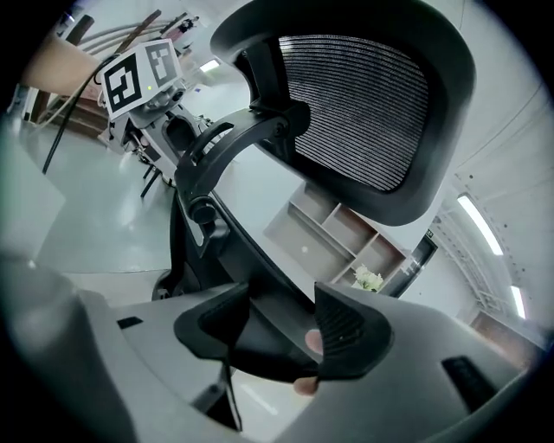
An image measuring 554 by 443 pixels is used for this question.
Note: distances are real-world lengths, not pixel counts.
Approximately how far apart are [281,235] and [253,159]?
2.547ft

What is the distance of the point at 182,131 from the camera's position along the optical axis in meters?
0.15

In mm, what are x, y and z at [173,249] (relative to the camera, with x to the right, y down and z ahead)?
(-329, 93, 340)

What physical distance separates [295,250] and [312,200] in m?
0.42

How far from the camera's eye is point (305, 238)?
1.02 metres

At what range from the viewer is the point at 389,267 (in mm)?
701

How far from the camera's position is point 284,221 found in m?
1.09

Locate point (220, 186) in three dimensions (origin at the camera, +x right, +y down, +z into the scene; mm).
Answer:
(-630, -363, 1324)

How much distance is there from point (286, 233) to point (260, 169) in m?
0.62

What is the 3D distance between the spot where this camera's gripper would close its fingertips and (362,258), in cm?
88.7

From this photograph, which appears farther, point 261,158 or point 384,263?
point 261,158

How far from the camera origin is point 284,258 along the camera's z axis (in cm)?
94.7

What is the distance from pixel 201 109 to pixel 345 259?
3.59 meters

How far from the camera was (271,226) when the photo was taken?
1.07 m

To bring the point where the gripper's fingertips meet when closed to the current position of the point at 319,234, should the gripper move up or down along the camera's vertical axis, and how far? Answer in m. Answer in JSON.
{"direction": "down", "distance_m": 0.061}

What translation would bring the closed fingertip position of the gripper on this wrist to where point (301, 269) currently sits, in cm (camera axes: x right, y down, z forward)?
(18.4, 32.9, 85.7)

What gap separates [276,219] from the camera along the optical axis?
1.06 metres

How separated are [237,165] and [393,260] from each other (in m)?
1.57

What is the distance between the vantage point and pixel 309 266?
96.9 centimetres

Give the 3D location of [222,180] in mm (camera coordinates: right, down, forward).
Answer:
(-612, -429, 1320)

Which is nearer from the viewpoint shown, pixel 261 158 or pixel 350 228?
pixel 350 228

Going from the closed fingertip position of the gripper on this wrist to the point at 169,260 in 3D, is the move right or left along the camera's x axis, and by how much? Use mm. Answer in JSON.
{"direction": "left", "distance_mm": 760}

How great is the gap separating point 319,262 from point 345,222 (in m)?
0.35

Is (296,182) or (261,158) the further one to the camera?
(261,158)

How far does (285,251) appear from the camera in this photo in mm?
1053
